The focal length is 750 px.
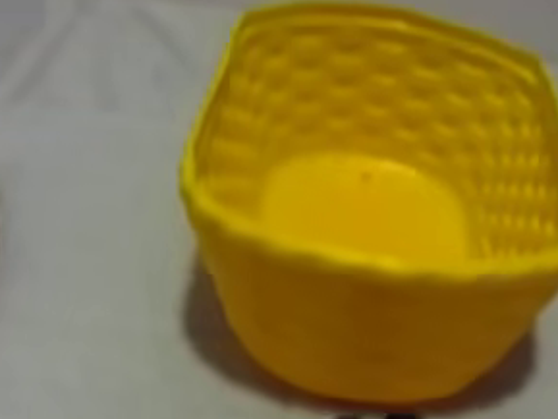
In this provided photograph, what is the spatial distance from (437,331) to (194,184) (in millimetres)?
112

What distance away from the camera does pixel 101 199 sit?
439mm

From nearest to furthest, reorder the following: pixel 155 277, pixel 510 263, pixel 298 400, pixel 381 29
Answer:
pixel 510 263 < pixel 298 400 < pixel 155 277 < pixel 381 29

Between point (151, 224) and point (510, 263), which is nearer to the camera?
point (510, 263)

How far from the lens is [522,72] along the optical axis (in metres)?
0.41

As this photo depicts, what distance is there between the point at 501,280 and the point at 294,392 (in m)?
0.12

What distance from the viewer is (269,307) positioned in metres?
0.30

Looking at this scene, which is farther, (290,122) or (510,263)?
(290,122)

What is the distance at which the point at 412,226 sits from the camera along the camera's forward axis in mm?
439

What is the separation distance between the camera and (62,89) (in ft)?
1.73

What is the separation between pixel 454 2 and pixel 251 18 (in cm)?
28.5

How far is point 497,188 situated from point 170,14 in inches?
13.37

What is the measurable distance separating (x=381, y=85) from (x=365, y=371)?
203mm

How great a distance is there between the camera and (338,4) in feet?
1.39

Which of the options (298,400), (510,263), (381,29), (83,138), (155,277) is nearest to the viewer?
(510,263)

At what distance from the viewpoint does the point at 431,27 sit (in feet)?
1.40

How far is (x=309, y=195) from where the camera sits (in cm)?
45.1

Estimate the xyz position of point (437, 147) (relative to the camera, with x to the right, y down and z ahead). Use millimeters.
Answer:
(99, -39, 463)

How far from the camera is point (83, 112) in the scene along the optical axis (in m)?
0.51

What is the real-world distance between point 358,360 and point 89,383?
12.9 centimetres

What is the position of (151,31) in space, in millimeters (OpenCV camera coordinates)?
(-107, -146, 604)

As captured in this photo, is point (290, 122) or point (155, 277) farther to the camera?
point (290, 122)

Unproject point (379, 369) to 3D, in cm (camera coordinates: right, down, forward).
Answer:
(4.2, 6.8, 31.0)
